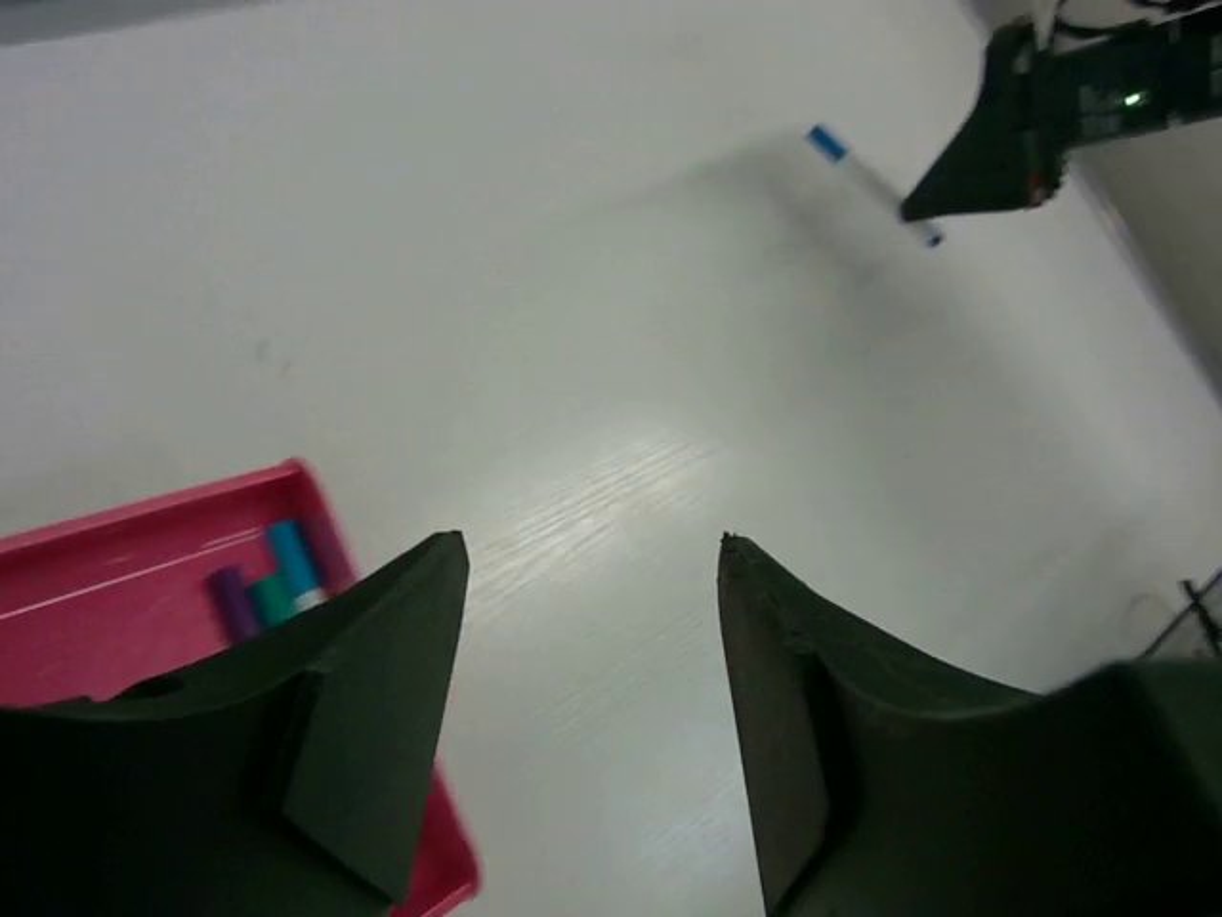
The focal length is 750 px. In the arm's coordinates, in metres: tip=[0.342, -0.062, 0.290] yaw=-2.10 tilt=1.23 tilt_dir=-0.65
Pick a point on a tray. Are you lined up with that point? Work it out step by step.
Tray: pixel (107, 610)
Going straight down, the gripper lands at: (447, 660)
Offset right in the picture ≈ -0.129 m
Offset up in the picture ≈ 0.006 m
Picture right, in the arm's axes = (cos(yaw), sin(yaw)) = (cos(-2.10), sin(-2.10)) = (-0.505, -0.863)
Picture up, in the arm's axes = (-sin(yaw), cos(yaw)) = (0.863, -0.505)
Move = offset right × picture right + offset up × picture up = -0.129 × (-0.505, -0.863) + 0.006 × (0.863, -0.505) = (0.070, 0.108) m
Goal = tip + move = (0.342, -0.062) + (0.070, 0.108) = (0.412, 0.046) m
Distance to move = √(0.070² + 0.108²) = 0.129 m
Lined up (within 0.02 m)? 0.129 ≥ 0.02, so no
